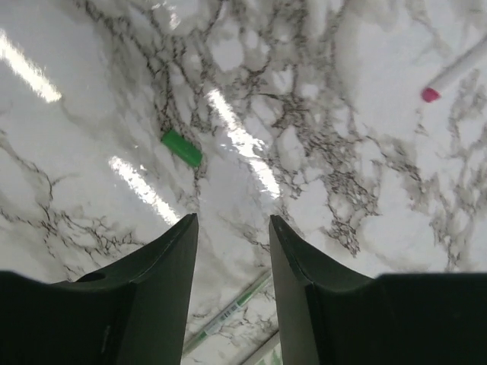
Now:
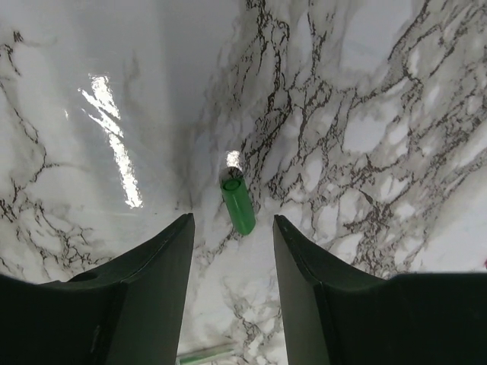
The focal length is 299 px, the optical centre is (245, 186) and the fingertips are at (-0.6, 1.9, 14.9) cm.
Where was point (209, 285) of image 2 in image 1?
[212, 224]
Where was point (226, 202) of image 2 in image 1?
[174, 152]
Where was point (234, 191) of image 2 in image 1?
[173, 141]
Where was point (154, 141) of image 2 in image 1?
[102, 134]
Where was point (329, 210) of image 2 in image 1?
[250, 119]
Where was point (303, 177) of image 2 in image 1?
[211, 106]
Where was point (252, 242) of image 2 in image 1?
[215, 173]
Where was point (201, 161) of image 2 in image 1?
[138, 131]
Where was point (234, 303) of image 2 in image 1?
[242, 231]
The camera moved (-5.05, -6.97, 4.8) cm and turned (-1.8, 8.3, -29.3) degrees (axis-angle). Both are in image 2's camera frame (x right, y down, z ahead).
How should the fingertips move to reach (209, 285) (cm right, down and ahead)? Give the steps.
Match in image 1: (212, 224)
Lens distortion: small
Corrected for the turn = (212, 224) rotated by (1.8, -8.3, 29.3) degrees = (157, 183)
Disparity in y = 183 - 285 = -102 px
Pixels from centre = 183 - 186 = -3 px
Depth = (focal length · move down - pixels from centre · move ahead) / disparity = (299 · (-6.97) - (-3) · 4.8) / (-102) = (-2084.03 - (-14.4)) / (-102) = -2069.63 / (-102) = 20.3 cm
Right of the camera = (x - centre x) · depth / focal length = (209 - 245) · 20.3 / 299 = -2.4 cm
Down from the camera = (y - centre y) · depth / focal length = (285 - 186) · 20.3 / 299 = 6.7 cm
From the fingertips = (right, down, depth) - fingertips = (-2.4, 6.7, 20.3) - (-0.6, 1.9, 14.9) = (-1.8, 4.8, 5.4) cm
Between the fingers? no
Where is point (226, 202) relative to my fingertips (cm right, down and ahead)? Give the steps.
Match in image 1: (174, 152)
Lens distortion: small
Corrected for the turn = (174, 152) rotated by (1.8, -8.3, 29.3) degrees = (158, 98)
Disparity in y = 98 - 202 = -104 px
Pixels from centre = 98 - 186 = -88 px
Depth = (focal length · move down - pixels from centre · move ahead) / disparity = (299 · (-6.97) - (-88) · 4.8) / (-104) = (-2084.03 - (-422.4)) / (-104) = -1661.63 / (-104) = 16.0 cm
Right of the camera = (x - centre x) · depth / focal length = (226 - 245) · 16.0 / 299 = -1.0 cm
Down from the camera = (y - centre y) · depth / focal length = (202 - 186) · 16.0 / 299 = 0.9 cm
From the fingertips = (right, down, depth) - fingertips = (-1.0, 0.9, 16.0) - (-0.6, 1.9, 14.9) = (-0.4, -1.0, 1.1) cm
Between the fingers? maybe
